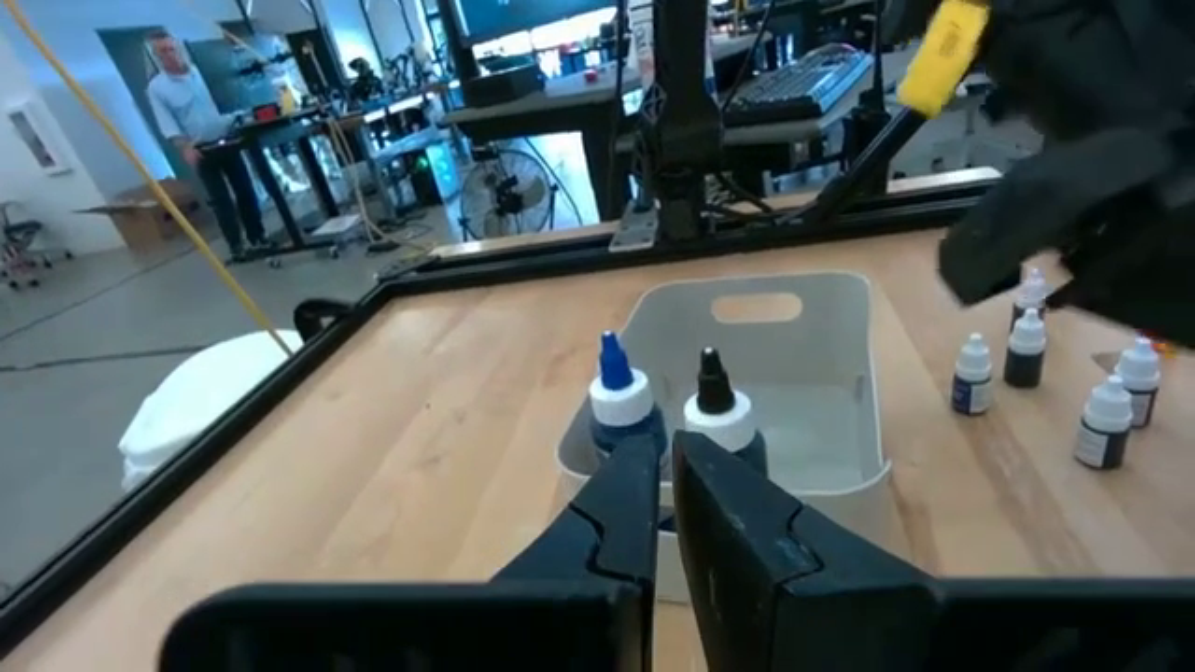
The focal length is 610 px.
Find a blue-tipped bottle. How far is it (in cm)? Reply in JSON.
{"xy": [628, 417], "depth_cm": 27.5}
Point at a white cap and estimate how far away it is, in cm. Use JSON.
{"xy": [973, 366], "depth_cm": 34.4}
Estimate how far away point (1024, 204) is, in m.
0.157
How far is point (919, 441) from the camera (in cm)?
34.9
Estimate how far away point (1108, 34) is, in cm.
18.7
